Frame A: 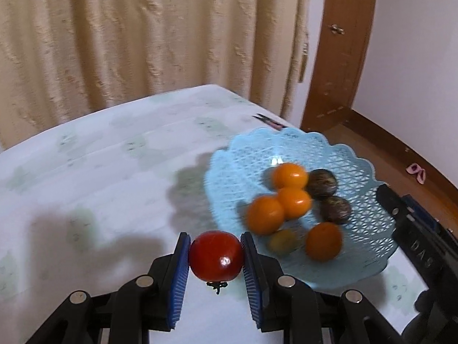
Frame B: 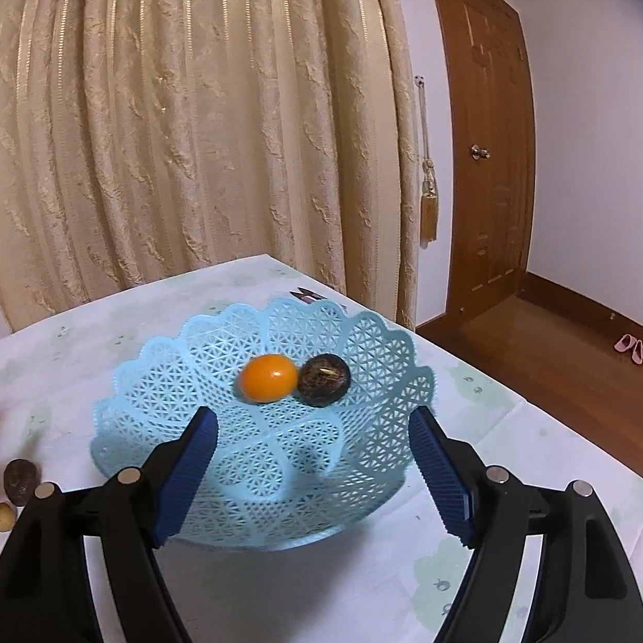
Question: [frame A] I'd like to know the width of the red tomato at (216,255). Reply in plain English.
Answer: I'd put it at 2.9 cm.

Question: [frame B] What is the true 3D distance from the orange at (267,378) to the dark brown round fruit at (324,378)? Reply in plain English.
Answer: Somewhere around 4.2 cm.

